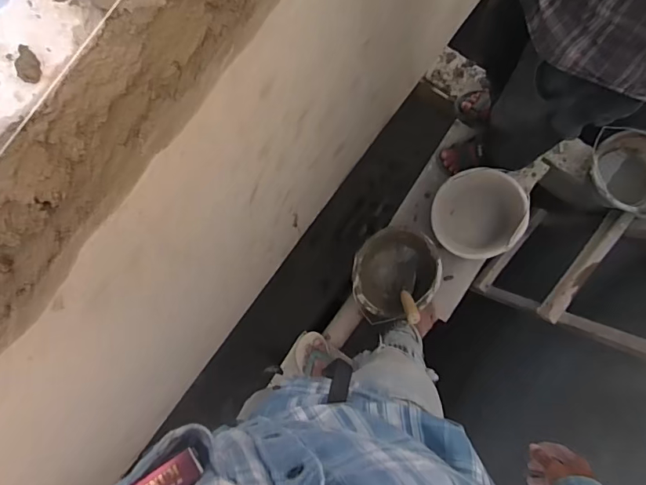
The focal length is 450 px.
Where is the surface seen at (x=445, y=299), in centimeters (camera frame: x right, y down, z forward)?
(37.5, 17.4, 138.7)

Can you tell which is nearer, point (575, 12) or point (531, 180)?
point (575, 12)

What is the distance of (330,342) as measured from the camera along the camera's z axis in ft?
4.800

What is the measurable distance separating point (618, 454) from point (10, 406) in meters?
1.341

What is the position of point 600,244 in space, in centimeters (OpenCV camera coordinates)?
(92.0, 0.7, 150.5)

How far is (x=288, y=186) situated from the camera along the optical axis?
1.104 metres

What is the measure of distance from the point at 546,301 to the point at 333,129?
95.5 centimetres

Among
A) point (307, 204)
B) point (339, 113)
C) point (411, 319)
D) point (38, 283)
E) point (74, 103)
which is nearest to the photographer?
point (74, 103)

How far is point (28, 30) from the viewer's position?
401mm

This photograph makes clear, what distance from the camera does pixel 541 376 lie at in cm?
158.4

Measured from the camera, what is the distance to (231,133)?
67.9 centimetres

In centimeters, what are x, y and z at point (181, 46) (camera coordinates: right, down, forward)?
(-14.5, -20.1, 46.5)

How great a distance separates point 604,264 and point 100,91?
1684mm

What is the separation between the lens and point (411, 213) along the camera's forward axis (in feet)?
4.701

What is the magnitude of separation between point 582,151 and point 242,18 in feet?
4.541

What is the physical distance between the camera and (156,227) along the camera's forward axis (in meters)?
0.677

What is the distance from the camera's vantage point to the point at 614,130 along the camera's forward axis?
140.7 centimetres

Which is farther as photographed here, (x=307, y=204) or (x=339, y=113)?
(x=307, y=204)

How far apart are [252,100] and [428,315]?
94.3 centimetres

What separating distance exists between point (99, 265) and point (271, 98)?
349 mm

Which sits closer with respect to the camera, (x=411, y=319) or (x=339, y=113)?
(x=339, y=113)

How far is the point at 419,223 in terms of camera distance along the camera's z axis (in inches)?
56.55

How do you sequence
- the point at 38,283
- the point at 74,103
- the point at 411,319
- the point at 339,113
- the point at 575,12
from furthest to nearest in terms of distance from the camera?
the point at 411,319 → the point at 339,113 → the point at 575,12 → the point at 38,283 → the point at 74,103
